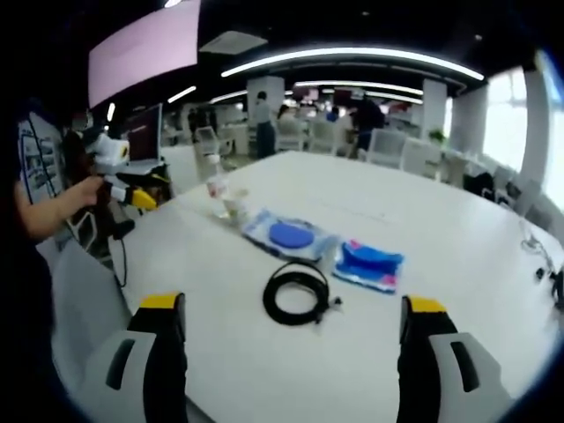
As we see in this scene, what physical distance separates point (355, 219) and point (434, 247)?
0.235m

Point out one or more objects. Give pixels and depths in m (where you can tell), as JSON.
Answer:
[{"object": "cup", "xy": [234, 206], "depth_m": 0.435}, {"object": "disc packet", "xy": [289, 236], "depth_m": 0.416}, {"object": "bottle", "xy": [214, 187], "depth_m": 0.460}, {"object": "cable coil", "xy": [298, 295]}]

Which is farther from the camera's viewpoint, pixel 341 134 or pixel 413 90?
pixel 413 90

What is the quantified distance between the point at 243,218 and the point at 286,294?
0.788ft

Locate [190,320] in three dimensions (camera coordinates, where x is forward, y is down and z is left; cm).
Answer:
(24.2, 17.5, 16.5)

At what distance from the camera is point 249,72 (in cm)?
435.4

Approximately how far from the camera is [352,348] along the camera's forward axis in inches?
8.09

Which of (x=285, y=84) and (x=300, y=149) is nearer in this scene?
(x=300, y=149)

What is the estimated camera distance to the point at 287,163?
0.969 metres

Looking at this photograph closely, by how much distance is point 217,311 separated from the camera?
26.4cm

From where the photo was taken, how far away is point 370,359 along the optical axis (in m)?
0.184

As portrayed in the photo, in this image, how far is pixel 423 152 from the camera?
2340 millimetres

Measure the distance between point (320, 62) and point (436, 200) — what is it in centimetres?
536.5

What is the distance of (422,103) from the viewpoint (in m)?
3.645

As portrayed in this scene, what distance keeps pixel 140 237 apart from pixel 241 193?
13.78 inches

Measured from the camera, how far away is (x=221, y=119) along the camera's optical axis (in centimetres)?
473.6

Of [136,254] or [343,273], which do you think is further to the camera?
[136,254]

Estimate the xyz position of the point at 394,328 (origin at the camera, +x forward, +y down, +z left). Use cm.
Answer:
(22.2, 17.9, -16.4)
